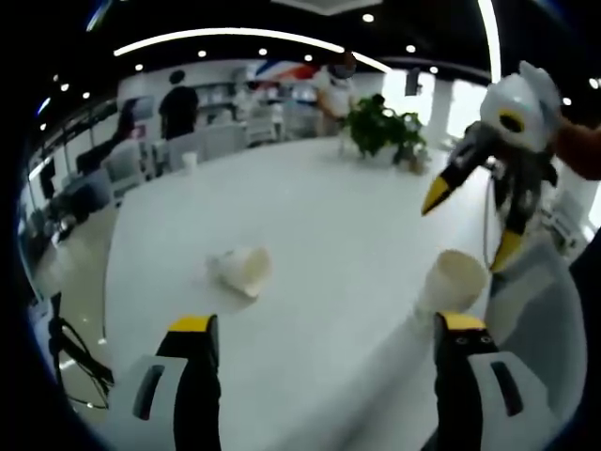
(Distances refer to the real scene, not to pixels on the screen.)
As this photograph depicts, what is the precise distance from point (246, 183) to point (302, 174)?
0.21 m

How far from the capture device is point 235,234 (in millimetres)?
410

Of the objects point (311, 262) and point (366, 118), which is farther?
point (366, 118)

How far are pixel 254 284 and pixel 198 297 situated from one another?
0.336 ft

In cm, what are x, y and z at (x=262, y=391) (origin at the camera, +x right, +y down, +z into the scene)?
(-7.0, 18.8, 17.2)

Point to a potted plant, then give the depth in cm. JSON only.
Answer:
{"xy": [383, 127], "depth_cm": 71.0}

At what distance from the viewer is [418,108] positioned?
400.8cm

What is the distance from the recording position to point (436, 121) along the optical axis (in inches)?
150.37

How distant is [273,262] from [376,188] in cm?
44.8

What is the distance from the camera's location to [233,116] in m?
4.09

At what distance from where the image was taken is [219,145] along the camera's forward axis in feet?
3.12

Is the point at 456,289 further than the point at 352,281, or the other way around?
the point at 352,281

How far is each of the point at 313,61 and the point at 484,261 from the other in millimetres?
6196

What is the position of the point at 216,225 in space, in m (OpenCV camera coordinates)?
(-0.252, -0.013, 0.432)

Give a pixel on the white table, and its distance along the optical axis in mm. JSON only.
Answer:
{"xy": [319, 202], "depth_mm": 542}

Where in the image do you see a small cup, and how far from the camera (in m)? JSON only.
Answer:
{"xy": [190, 162], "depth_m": 0.724}

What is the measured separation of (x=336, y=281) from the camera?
1.057 feet

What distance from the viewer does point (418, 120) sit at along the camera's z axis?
718mm

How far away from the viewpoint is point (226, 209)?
0.49m

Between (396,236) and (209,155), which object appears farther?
(209,155)
